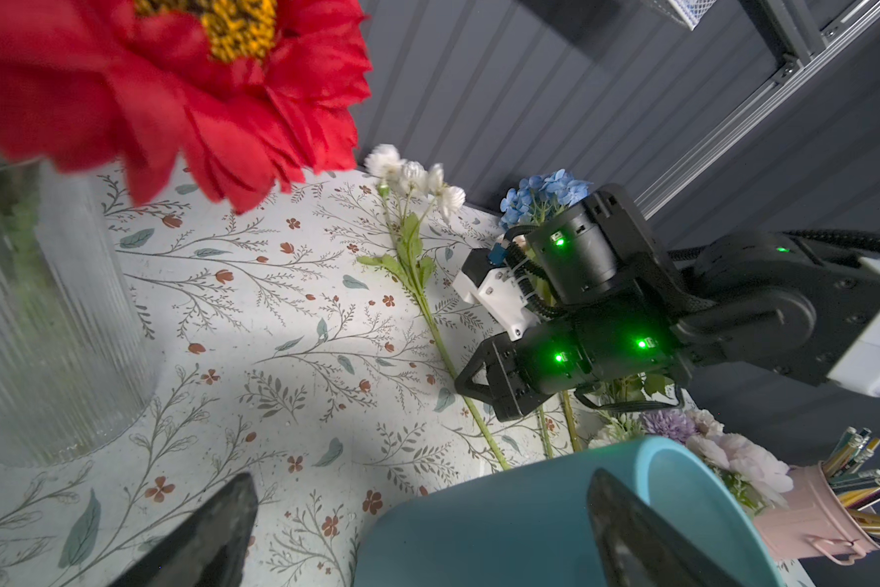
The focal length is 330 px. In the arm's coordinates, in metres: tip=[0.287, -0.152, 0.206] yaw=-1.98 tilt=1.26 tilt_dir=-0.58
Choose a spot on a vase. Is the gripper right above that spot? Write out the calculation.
Vase: at (47, 367)
Going straight down, the gripper lands at: (284, 575)
Offset right in the picture ≈ -0.135 m
Offset up in the picture ≈ 0.056 m
Picture right, in the arm's axes = (cos(yaw), sin(yaw)) = (cos(-1.98), sin(-1.98)) = (-0.398, -0.917)
Picture up, in the arm's axes = (-sin(yaw), cos(yaw)) = (0.917, -0.398)
Move = offset right * picture right + offset up * picture up = -0.135 * (-0.398, -0.917) + 0.056 * (0.917, -0.398) = (0.105, 0.102) m
Goal = tip + move = (0.287, -0.152) + (0.105, 0.102) = (0.392, -0.050) m
Distance to move = sqrt(0.105^2 + 0.102^2) = 0.146 m
Lined up (within 0.02 m)? 0.146 >= 0.02, so no
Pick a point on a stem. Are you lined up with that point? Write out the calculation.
Stem: at (574, 436)
Going straight down, the gripper lands at: (284, 575)
Offset right in the picture ≈ 0.313 m
Offset up in the picture ≈ 0.138 m
Picture right, in the arm's axes = (cos(yaw), sin(yaw)) = (cos(-1.98), sin(-1.98)) = (-0.398, -0.917)
Picture up, in the arm's axes = (-sin(yaw), cos(yaw)) = (0.917, -0.398)
Move = offset right * picture right + offset up * picture up = 0.313 * (-0.398, -0.917) + 0.138 * (0.917, -0.398) = (0.002, -0.342) m
Goal = tip + move = (0.287, -0.152) + (0.002, -0.342) = (0.289, -0.494) m
Distance to move = sqrt(0.002^2 + (-0.342)^2) = 0.342 m
Lined up (within 0.02 m)? 0.342 >= 0.02, so no
